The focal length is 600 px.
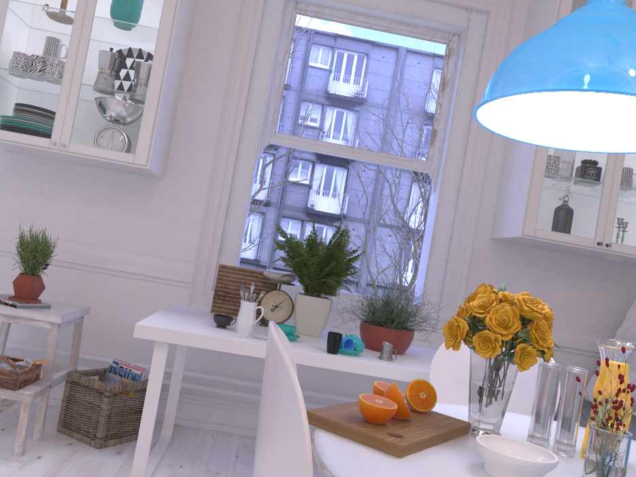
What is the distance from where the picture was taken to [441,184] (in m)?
3.33

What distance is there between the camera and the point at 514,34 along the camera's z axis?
3.34 m

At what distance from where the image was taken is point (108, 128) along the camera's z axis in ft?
9.11

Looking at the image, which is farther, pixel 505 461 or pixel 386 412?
pixel 386 412

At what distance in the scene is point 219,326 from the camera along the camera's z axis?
2.42 m

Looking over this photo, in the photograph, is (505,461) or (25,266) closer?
(505,461)

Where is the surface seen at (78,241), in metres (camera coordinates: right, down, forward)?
(-1.25, 0.01, 3.14)

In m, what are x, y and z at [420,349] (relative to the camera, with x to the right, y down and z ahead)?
(0.49, 0.53, 2.89)

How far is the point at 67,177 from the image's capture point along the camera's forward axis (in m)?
3.14

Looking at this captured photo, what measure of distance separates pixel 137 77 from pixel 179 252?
0.91 meters

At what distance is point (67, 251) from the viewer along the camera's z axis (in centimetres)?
312

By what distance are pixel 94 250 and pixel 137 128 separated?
749 millimetres

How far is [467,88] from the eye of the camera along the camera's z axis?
336 centimetres

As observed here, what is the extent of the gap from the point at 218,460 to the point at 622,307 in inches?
91.3

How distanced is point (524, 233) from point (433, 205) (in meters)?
0.62

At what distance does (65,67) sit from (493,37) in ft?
7.31

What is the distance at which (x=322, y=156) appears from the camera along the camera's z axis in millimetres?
6614

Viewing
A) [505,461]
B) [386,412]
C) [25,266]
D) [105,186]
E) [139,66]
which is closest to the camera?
[505,461]

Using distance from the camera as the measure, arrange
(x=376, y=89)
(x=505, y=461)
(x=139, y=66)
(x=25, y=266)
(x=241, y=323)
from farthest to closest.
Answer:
(x=376, y=89), (x=139, y=66), (x=25, y=266), (x=241, y=323), (x=505, y=461)

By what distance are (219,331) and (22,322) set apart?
0.92 meters

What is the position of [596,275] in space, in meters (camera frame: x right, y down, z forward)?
(1.54, 0.20, 3.35)

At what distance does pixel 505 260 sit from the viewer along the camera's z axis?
3315 mm

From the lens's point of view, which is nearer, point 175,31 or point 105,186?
point 175,31
